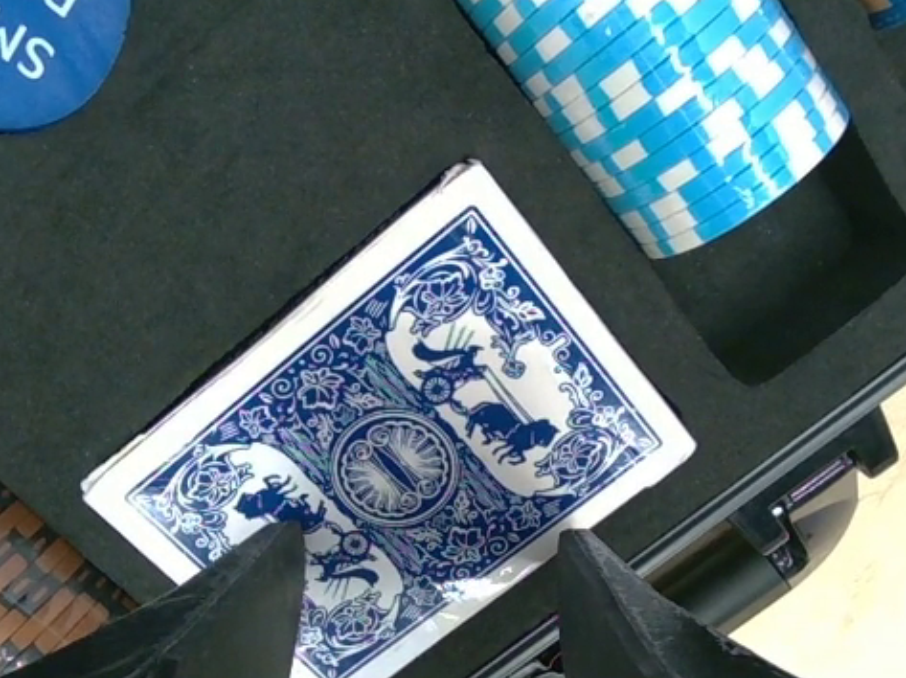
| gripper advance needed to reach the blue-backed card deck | 1.3 cm |
